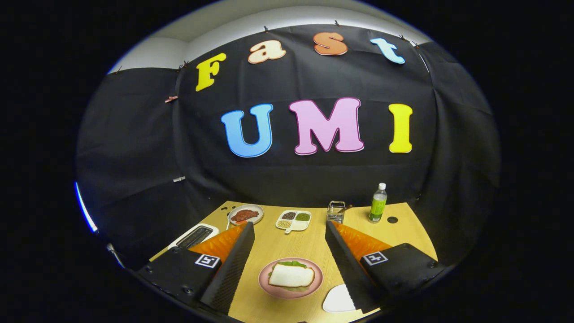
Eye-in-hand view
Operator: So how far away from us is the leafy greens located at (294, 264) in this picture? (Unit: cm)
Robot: 38.0 cm from the camera.
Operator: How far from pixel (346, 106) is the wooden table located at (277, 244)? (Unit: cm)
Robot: It's about 76.6 cm.
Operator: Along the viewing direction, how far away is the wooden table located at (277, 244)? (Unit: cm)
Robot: Estimated at 52.2 cm.
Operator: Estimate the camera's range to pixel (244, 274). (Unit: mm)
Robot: Depth: 356 mm.
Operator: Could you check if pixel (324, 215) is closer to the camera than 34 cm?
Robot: No
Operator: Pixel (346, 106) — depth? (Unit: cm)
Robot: 60.3 cm or so.
